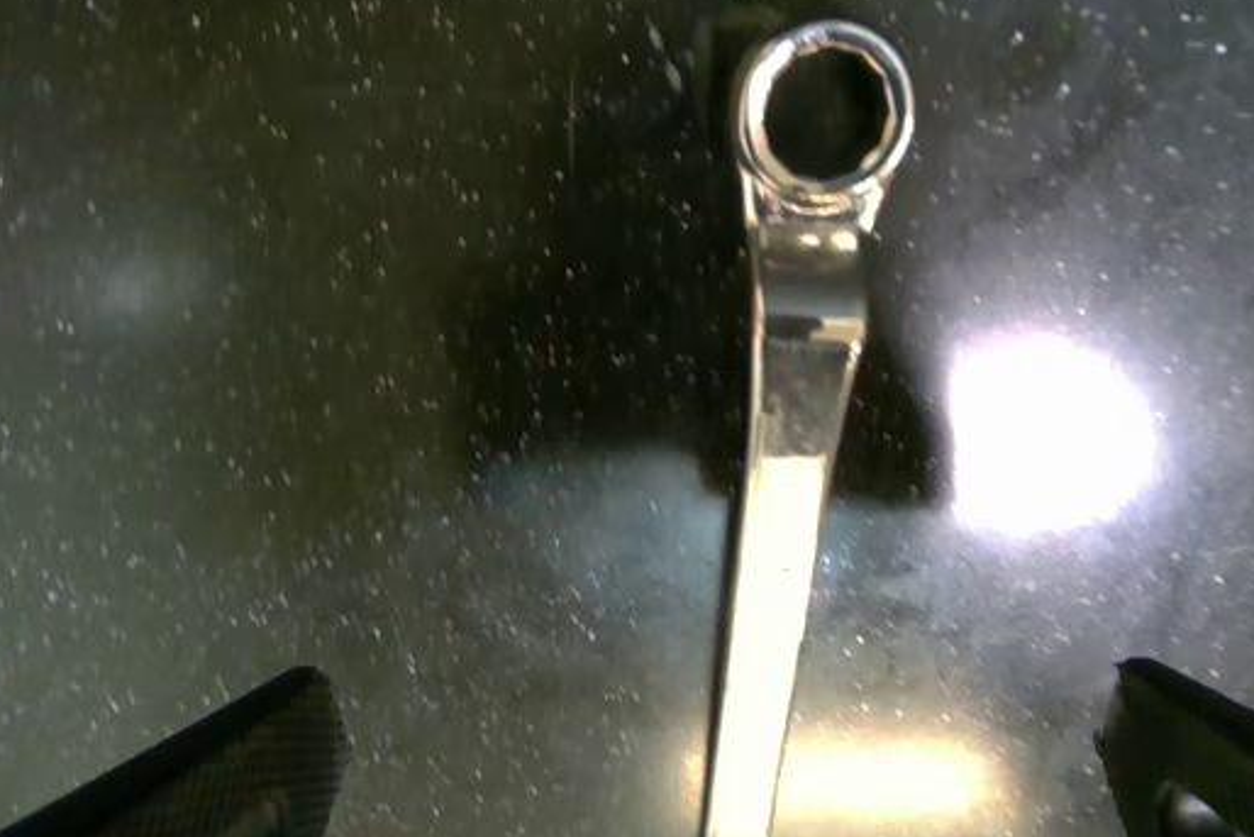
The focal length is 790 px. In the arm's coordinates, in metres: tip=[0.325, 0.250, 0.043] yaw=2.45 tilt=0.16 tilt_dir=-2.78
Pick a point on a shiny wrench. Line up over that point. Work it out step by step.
Shiny wrench: pixel (808, 215)
Going straight down, the gripper lands at: (702, 582)
Gap right in the image ≈ 0.014 m
Gap up in the image ≈ 0.057 m
Image right, in the arm's axes = (cos(yaw), sin(yaw)) = (cos(2.45), sin(2.45)) = (-0.770, 0.638)
Image up, in the arm's axes = (-sin(yaw), cos(yaw)) = (-0.638, -0.770)
Move = gap right × image right + gap up × image up = 0.014 × (-0.770, 0.638) + 0.057 × (-0.638, -0.770) = (-0.047, -0.035) m
Goal = tip + move = (0.325, 0.250) + (-0.047, -0.035) = (0.278, 0.215) m
Length of the move = √((-0.047)² + (-0.035)²) = 0.059 m
Lined up already (within 0.02 m)? 0.059 ≥ 0.02, so no
